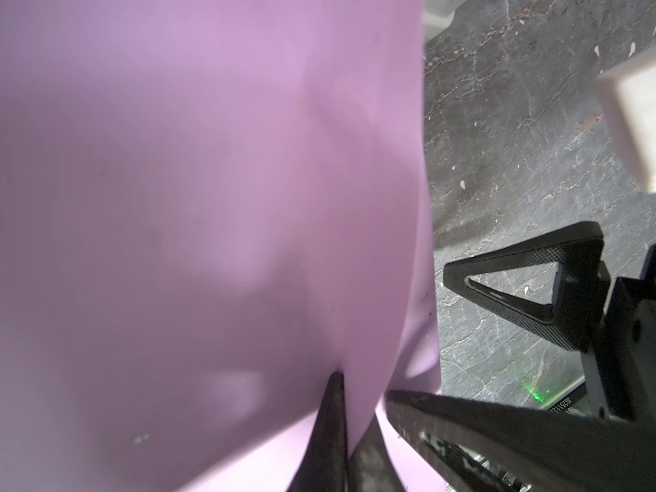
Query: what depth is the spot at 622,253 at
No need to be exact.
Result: 28 cm
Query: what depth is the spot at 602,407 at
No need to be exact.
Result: 11 cm
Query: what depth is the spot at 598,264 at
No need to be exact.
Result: 12 cm
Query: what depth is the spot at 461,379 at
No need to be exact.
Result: 24 cm
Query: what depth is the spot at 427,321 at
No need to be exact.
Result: 11 cm
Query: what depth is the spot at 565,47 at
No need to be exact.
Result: 18 cm
